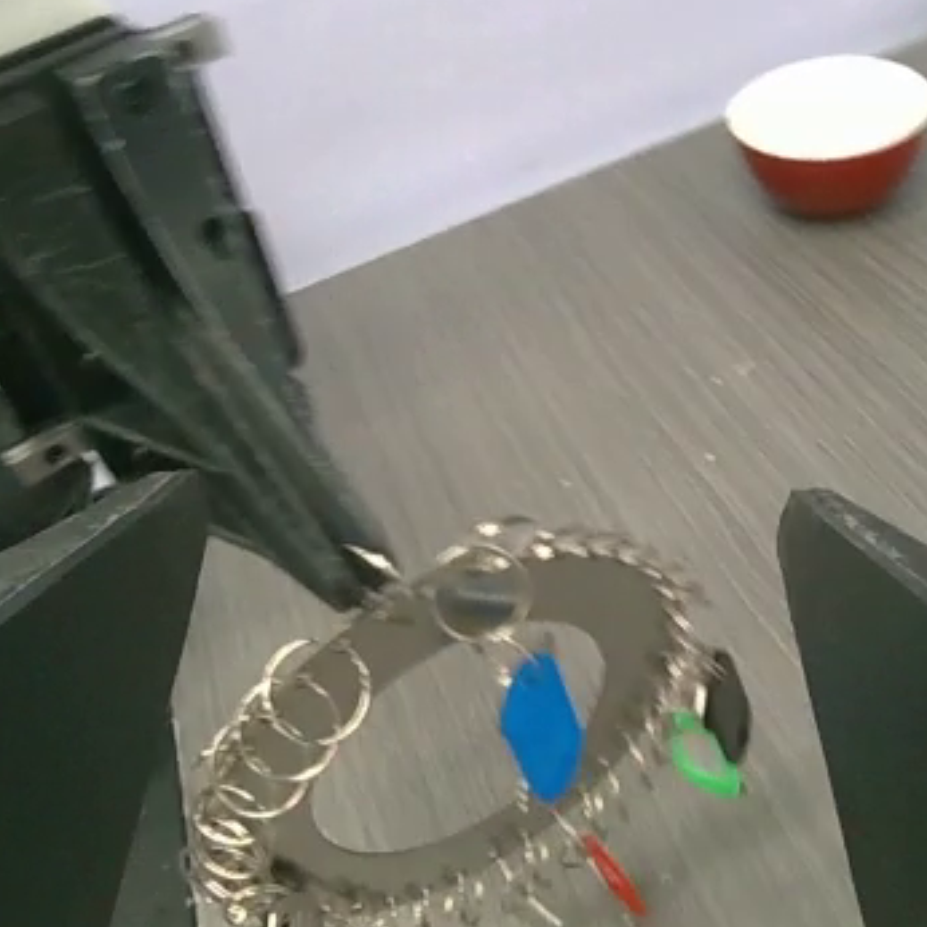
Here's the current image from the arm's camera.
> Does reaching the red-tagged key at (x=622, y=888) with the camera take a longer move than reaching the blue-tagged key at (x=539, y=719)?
Yes
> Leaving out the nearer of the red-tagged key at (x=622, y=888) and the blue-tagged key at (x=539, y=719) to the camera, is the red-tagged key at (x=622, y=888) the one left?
Yes
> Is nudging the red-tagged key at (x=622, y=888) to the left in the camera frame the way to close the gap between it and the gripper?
Yes
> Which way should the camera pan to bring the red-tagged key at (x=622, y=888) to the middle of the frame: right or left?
Right
